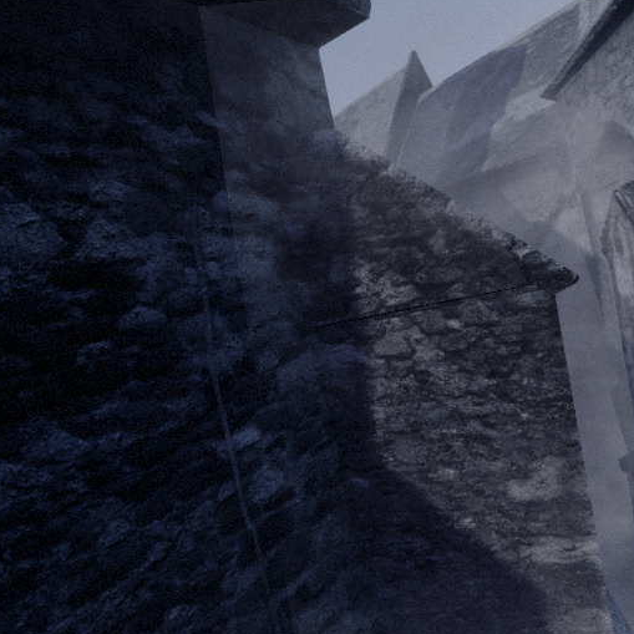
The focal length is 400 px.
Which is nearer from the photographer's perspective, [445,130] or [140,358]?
[140,358]

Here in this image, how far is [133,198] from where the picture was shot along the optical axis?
7.08 ft

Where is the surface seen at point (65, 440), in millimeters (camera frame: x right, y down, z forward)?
(-1117, 549, 1885)

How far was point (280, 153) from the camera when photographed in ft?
8.91

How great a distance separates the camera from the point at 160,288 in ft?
7.21

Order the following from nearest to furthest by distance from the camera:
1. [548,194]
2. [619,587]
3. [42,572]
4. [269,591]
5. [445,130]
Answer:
[42,572], [269,591], [619,587], [548,194], [445,130]

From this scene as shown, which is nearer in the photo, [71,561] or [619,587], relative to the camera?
[71,561]

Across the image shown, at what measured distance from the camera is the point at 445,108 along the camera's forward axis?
13.4 m

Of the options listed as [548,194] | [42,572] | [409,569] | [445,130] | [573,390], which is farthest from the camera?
[445,130]

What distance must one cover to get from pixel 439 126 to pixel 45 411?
14.3 metres

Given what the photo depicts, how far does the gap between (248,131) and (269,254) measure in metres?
0.82

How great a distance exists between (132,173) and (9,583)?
1.90 metres

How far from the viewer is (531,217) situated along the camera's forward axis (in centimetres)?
985

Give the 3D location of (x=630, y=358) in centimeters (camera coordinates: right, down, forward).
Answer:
(349, 45, 417)

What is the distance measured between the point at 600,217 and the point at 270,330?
6.11 metres

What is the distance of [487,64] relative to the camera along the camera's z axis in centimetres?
1289

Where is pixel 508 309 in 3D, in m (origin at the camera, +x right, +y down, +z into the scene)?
(1.21, -0.05, 2.42)

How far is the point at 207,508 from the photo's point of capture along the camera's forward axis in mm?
2250

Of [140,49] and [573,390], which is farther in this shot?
[573,390]

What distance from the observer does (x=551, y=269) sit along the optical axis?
232 centimetres

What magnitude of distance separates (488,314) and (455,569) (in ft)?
5.95

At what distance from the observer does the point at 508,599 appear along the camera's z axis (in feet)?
8.79

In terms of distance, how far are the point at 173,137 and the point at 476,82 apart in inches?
549
